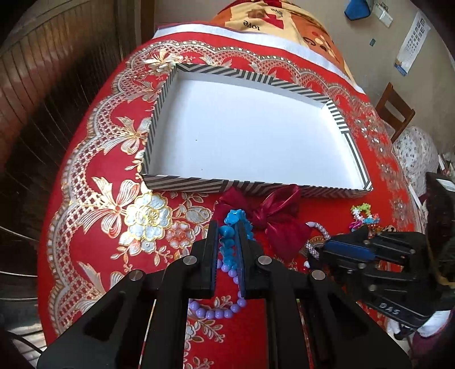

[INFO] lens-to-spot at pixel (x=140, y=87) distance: 25 cm
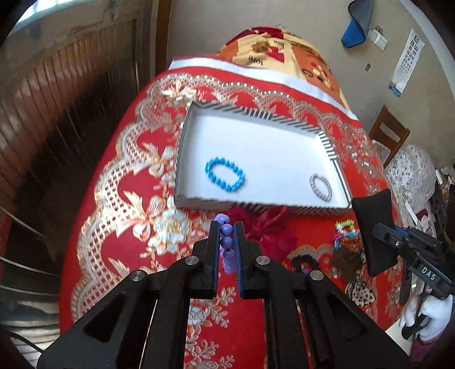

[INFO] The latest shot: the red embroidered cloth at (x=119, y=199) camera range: 23 cm
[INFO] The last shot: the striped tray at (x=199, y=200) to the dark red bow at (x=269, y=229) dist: 10 cm
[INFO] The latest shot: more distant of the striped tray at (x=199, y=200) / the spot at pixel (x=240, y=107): the spot at pixel (x=240, y=107)
